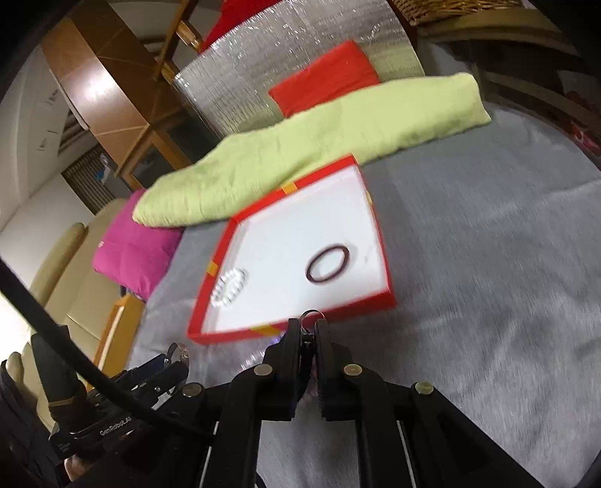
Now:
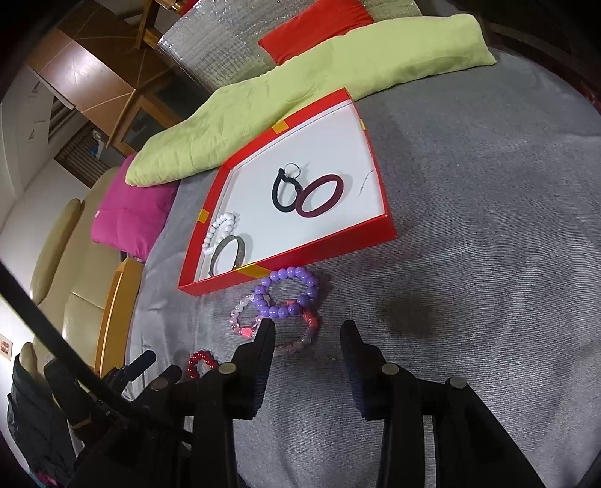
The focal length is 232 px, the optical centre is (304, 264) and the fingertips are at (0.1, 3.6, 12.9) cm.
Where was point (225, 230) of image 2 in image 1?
[235, 286]
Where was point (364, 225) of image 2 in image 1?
[369, 298]
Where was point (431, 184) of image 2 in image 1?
[427, 256]
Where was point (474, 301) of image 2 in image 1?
[461, 359]
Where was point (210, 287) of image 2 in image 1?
[219, 339]
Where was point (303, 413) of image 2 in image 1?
[311, 455]
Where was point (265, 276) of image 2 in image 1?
[275, 334]
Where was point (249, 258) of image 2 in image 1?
[259, 317]
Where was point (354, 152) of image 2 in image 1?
[360, 223]
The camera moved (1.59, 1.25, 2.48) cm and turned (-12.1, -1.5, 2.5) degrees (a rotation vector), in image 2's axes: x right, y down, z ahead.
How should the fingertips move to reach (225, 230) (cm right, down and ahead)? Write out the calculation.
Match in image 1: (235, 286)
Lens distortion: too large to triangulate
Depth by eye ~ 29.3 cm
Right of the camera ~ -10.5 cm
Down from the camera ~ -4.6 cm
From the fingertips = (right, down, depth) - fingertips = (-10.5, -4.6, 29.3) - (0.1, 3.6, 12.9) = (-10.6, -8.2, 16.4) cm
Would closing now pinch that exact spot? no
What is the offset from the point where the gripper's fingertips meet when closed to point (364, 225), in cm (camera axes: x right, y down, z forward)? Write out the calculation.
Match in image 1: (369, 298)
Lens distortion: too large to triangulate
Depth by eye ~ 15.0 cm
Right of the camera = (x - centre x) * depth / focal length = (364 - 304) * 15.0 / 232 = 3.9 cm
Down from the camera = (y - centre y) * depth / focal length = (225 - 264) * 15.0 / 232 = -2.5 cm
From the fingertips = (right, down, depth) - fingertips = (3.9, -2.5, 15.0) - (0.1, 3.6, 12.9) = (3.8, -6.1, 2.1) cm
Would closing now pinch that exact spot? no
